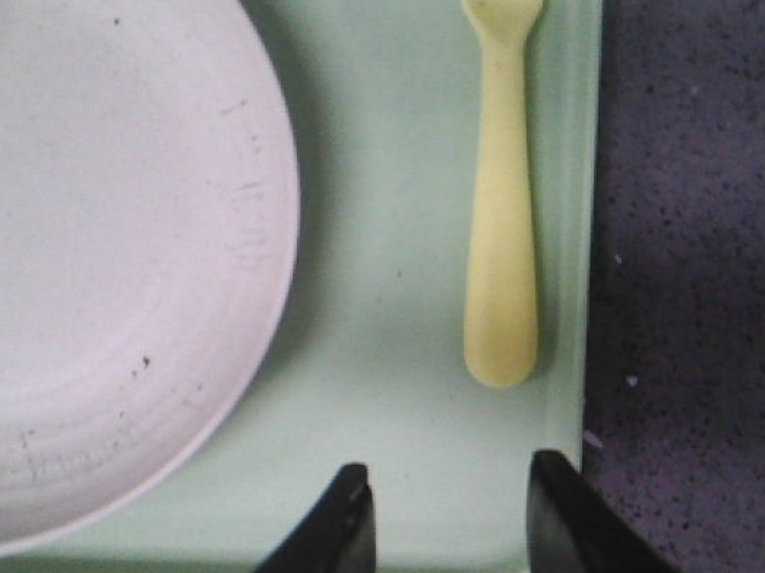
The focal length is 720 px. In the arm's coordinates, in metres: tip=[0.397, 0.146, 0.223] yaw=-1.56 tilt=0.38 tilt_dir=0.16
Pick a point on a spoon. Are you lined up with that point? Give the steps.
Spoon: at (502, 10)
Where the gripper would land: (483, 425)
Offset right in the image ~ 0.009 m
Offset up in the image ~ 0.123 m
Image right, in the arm's axes = (cos(yaw), sin(yaw)) = (cos(-1.56), sin(-1.56)) = (0.011, -1.000)
Image up, in the arm's axes = (-sin(yaw), cos(yaw)) = (1.000, 0.011)
Move = offset right * image right + offset up * image up = 0.009 * (0.011, -1.000) + 0.123 * (1.000, 0.011) = (0.123, -0.008) m
Target = tip + move = (0.397, 0.146) + (0.123, -0.008) = (0.520, 0.138) m
Distance to move = sqrt(0.123**2 + (-0.008)**2) = 0.123 m
Lined up (within 0.02 m)? 0.123 >= 0.02, so no
